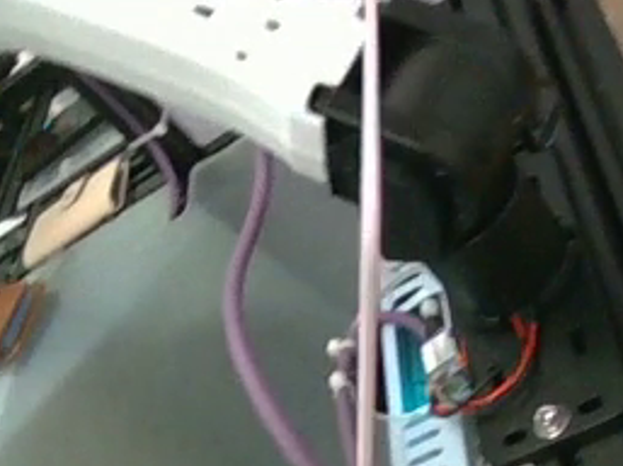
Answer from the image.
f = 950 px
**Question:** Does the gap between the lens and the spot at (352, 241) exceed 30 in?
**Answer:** No

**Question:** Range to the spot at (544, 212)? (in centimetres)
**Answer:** The depth is 42.4 cm.

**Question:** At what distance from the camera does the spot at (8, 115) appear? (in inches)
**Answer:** Its depth is about 48.1 in.

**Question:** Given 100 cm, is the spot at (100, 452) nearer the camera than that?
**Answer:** Yes

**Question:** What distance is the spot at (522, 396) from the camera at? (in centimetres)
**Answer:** 40.7 cm from the camera.

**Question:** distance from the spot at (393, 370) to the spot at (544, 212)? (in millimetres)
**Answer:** I get 116 mm.

